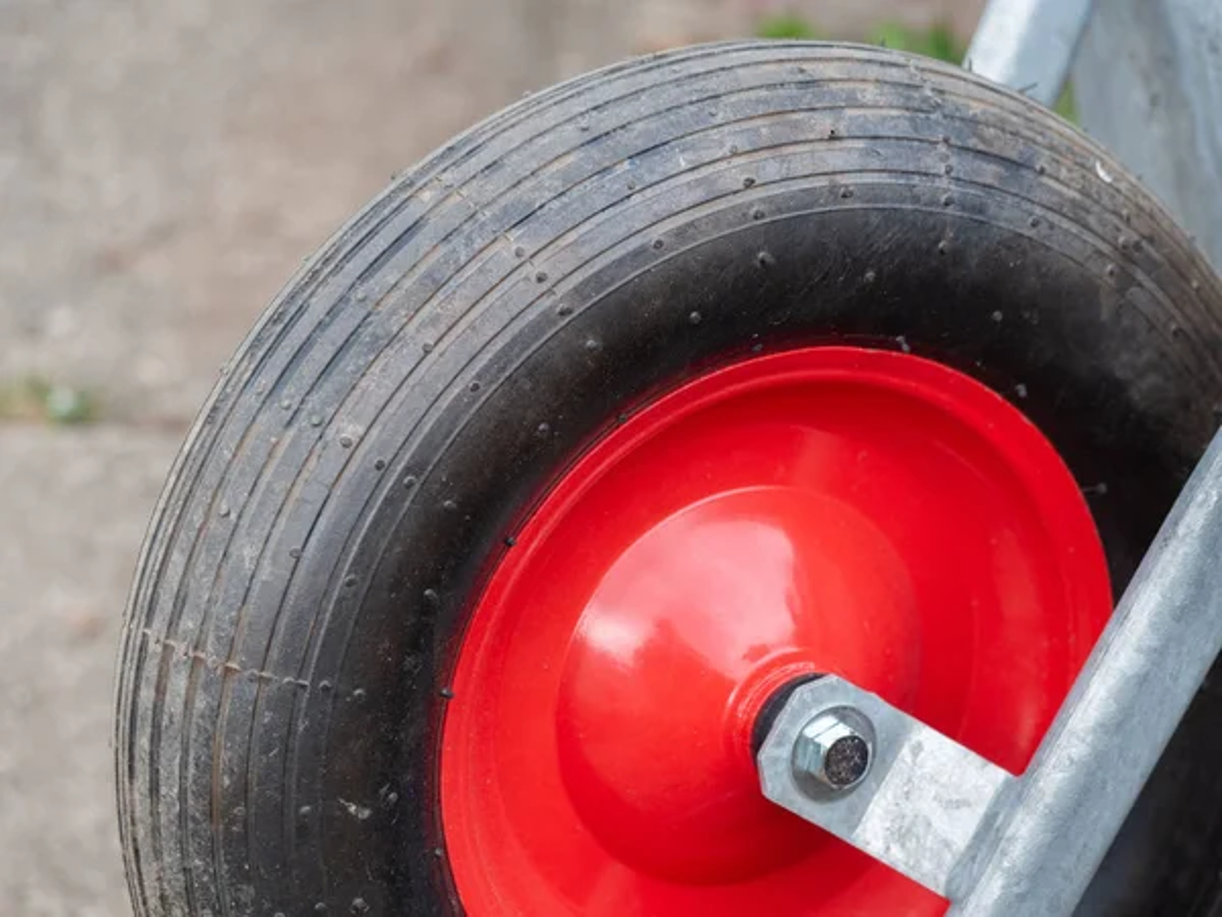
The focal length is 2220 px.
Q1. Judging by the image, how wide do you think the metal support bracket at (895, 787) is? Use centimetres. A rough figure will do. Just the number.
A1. 4

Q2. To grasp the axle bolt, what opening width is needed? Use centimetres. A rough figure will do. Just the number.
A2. 3

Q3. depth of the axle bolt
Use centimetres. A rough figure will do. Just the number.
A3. 60

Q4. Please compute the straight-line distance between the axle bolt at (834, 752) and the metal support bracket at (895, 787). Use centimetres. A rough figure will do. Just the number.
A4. 3

